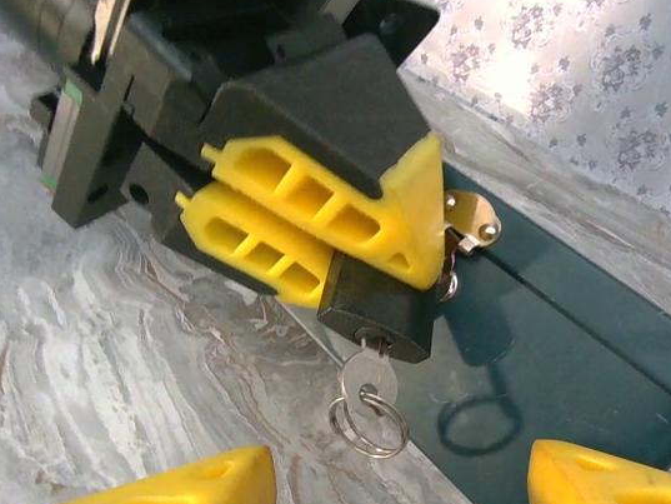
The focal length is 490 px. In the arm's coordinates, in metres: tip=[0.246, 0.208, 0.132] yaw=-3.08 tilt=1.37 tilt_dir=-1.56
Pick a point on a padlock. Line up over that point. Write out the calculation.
Padlock: at (377, 310)
Going straight down, the gripper lands: below the image
Gap right in the image ~ -0.010 m
Gap up in the image ~ 0.023 m
Image right, in the arm's axes = (cos(yaw), sin(yaw)) = (cos(-3.08), sin(-3.08)) = (-0.998, -0.062)
Image up, in the arm's axes = (-sin(yaw), cos(yaw)) = (0.062, -0.998)
Move = gap right * image right + gap up * image up = -0.010 * (-0.998, -0.062) + 0.023 * (0.062, -0.998) = (0.011, -0.022) m
Goal = tip + move = (0.246, 0.208) + (0.011, -0.022) = (0.257, 0.186) m
Distance to move = sqrt(0.011**2 + (-0.022)**2) = 0.025 m
Lined up already (within 0.02 m)? 0.025 >= 0.02, so no
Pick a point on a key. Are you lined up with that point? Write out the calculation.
Key: at (369, 380)
Going straight down, the gripper lands: below the image
Gap right in the image ~ -0.008 m
Gap up in the image ~ 0.018 m
Image right, in the arm's axes = (cos(yaw), sin(yaw)) = (cos(-3.08), sin(-3.08)) = (-0.998, -0.062)
Image up, in the arm's axes = (-sin(yaw), cos(yaw)) = (0.062, -0.998)
Move = gap right * image right + gap up * image up = -0.008 * (-0.998, -0.062) + 0.018 * (0.062, -0.998) = (0.009, -0.017) m
Goal = tip + move = (0.246, 0.208) + (0.009, -0.017) = (0.255, 0.191) m
Distance to move = sqrt(0.009**2 + (-0.017)**2) = 0.019 m
Lined up (within 0.02 m)? 0.019 < 0.02, so yes
